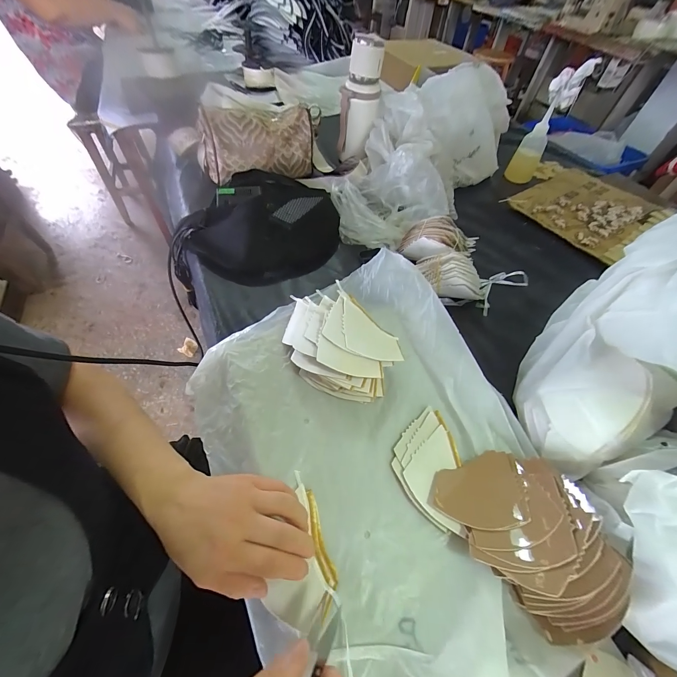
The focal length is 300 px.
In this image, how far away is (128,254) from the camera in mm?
1522

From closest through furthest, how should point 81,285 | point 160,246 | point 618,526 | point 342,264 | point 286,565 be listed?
point 286,565
point 618,526
point 342,264
point 81,285
point 160,246

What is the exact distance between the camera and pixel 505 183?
2.603 ft

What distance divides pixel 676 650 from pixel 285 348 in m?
0.430

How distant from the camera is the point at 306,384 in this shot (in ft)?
1.218

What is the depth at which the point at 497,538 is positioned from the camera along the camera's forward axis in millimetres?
268

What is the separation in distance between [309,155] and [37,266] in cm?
159.6

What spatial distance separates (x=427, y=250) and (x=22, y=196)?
98.38 inches

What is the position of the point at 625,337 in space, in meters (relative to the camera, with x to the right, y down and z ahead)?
(0.280, -0.001, 0.290)

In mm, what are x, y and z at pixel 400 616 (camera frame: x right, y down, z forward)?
(53, 234, 251)

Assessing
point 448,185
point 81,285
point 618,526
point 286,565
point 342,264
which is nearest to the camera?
point 286,565

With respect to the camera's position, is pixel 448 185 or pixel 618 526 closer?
pixel 618 526

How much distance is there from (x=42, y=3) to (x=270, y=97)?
1.003 meters

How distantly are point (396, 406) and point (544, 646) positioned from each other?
0.230m

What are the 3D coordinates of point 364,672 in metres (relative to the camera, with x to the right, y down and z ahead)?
(0.020, 0.254, 0.228)

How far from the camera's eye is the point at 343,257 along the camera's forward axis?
55.9cm

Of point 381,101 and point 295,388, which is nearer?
point 295,388

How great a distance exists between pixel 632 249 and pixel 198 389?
0.488 metres

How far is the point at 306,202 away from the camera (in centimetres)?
53.2

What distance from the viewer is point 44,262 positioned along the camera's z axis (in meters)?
1.466

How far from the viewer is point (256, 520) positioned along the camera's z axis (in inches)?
9.70

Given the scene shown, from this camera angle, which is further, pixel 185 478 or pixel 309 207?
pixel 309 207

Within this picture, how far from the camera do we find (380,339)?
368 millimetres
